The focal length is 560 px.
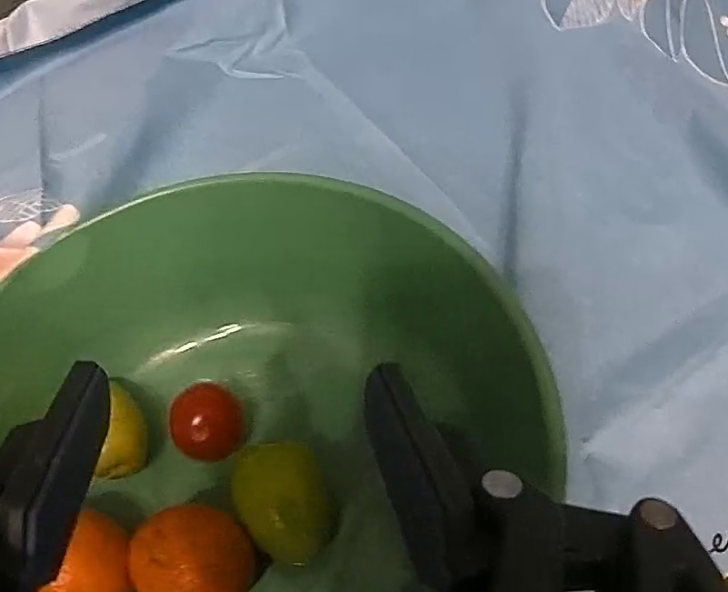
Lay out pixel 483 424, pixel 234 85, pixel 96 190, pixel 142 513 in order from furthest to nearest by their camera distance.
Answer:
pixel 234 85 → pixel 96 190 → pixel 142 513 → pixel 483 424

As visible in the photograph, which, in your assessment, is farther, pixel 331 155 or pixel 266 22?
pixel 266 22

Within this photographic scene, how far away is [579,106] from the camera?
336 mm

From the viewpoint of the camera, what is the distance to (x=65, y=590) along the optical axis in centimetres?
14.9

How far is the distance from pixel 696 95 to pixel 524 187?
0.175 meters

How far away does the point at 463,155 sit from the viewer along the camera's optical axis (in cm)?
31.3

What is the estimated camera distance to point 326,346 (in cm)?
23.1

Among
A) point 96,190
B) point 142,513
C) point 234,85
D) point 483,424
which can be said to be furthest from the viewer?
point 234,85

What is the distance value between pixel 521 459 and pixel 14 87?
1.739 feet

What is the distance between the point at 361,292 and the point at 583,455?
111 millimetres

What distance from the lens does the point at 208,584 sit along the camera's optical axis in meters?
0.156

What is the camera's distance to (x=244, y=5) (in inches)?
15.36

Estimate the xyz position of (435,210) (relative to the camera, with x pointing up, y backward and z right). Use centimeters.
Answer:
(4.3, -28.7, 3.8)

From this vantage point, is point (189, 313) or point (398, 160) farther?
point (398, 160)

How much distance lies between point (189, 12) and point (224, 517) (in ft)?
1.450

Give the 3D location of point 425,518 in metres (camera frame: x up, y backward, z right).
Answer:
(-0.035, -0.082, 0.011)

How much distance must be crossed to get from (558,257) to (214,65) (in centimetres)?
27.6

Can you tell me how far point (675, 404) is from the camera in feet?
0.692

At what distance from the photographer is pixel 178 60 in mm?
355

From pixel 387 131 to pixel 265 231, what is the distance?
154 mm

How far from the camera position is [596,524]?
0.084m

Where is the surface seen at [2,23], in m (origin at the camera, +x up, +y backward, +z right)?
(0.258, -0.401, -0.335)
